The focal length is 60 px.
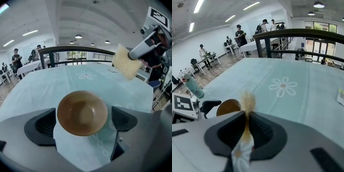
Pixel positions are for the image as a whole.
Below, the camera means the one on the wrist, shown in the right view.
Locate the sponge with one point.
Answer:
(246, 107)

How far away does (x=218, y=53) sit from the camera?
4.508 meters

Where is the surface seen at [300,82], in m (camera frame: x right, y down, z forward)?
(0.257, -0.019, 0.363)

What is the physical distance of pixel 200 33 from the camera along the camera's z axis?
2.743 meters

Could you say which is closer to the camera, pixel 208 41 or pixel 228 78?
pixel 228 78

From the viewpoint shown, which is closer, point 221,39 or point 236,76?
point 236,76

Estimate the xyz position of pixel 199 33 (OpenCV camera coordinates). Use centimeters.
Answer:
(-427.1, -386.6, 269.7)

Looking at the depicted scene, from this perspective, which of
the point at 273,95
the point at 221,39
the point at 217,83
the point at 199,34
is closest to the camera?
the point at 273,95

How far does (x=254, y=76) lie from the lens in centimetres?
49.3

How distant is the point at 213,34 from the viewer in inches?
141.07

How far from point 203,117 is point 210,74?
3.615 meters

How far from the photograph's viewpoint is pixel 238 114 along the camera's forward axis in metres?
0.097

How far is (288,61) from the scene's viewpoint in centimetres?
55.8

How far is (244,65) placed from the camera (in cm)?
67.0

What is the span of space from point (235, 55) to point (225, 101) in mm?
4759

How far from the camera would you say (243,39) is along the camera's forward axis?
260.2cm

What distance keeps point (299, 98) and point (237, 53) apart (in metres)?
5.119

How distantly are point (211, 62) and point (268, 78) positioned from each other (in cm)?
562.8
